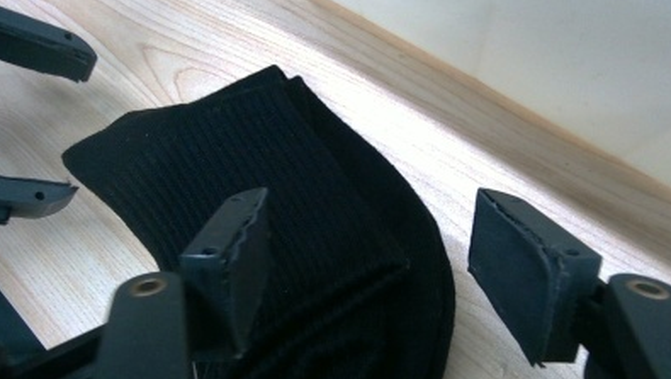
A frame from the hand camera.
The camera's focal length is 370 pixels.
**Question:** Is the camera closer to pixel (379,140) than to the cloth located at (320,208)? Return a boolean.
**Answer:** False

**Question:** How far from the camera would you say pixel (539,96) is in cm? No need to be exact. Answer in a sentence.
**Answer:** Looking through the camera, pixel (539,96) is about 13 cm away.

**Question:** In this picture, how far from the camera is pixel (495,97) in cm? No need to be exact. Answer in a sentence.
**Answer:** The camera sees pixel (495,97) at a depth of 14 cm.

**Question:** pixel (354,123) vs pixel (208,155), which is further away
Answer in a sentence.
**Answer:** Out of pixel (354,123) and pixel (208,155), the one further from the camera is pixel (354,123).

